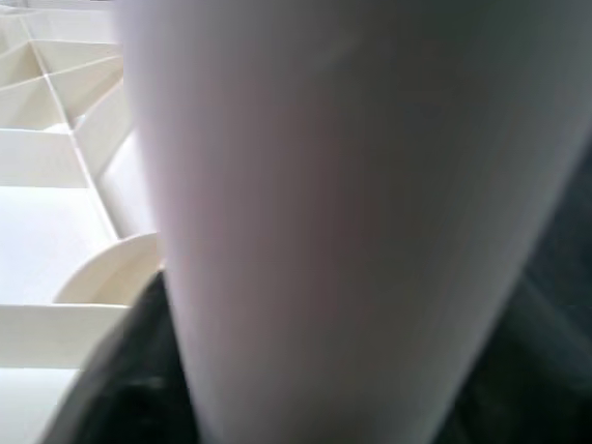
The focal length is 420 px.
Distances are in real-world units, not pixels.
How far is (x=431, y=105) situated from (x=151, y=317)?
48mm

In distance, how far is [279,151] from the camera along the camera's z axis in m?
0.047

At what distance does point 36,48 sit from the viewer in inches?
11.64

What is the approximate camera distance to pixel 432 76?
42 mm

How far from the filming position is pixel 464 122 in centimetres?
4.5

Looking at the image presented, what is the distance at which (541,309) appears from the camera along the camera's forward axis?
0.064 m

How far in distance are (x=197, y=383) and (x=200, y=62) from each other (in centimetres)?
4.4

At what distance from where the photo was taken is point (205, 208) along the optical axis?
0.055 metres

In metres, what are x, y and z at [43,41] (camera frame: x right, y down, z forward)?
(-0.187, -0.133, 0.302)

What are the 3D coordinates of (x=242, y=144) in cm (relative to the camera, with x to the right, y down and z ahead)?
(-0.6, -0.9, 4.8)

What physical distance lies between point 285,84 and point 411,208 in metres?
0.020

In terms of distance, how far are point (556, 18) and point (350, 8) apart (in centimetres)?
2.1

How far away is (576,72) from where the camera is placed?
0.047 m

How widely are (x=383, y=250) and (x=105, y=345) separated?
1.66 inches

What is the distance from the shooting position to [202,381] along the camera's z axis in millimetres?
60

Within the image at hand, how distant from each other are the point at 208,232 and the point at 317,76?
25 millimetres

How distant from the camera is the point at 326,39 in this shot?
0.136ft

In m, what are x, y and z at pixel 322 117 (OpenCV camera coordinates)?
(0.003, -0.011, 0.045)
